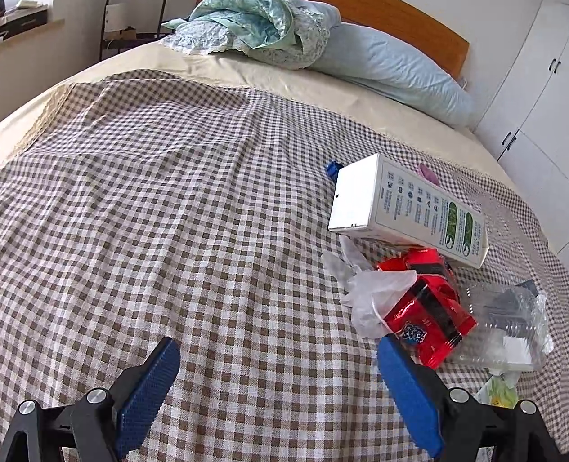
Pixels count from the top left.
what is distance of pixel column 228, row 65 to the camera 73.3 cm
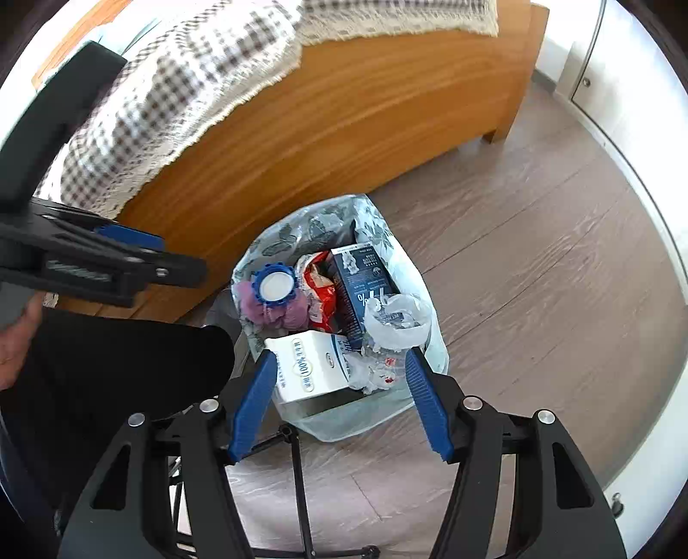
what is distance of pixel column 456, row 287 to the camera 48.1 cm
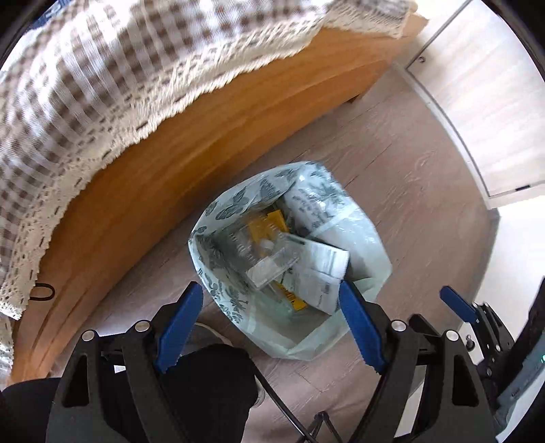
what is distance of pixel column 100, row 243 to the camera 20.0 cm
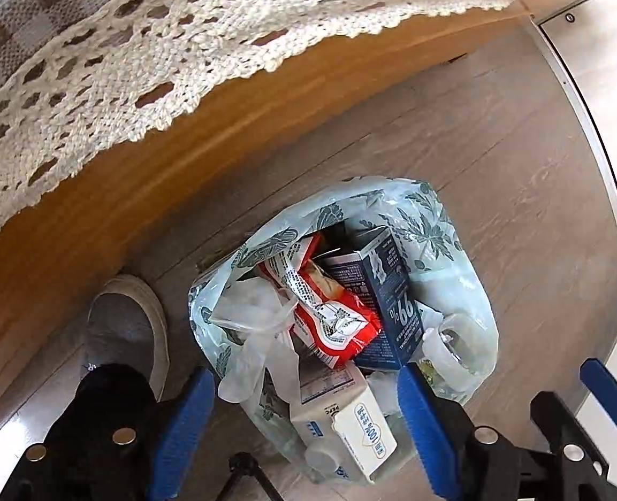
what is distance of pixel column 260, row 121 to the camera 20.3 cm
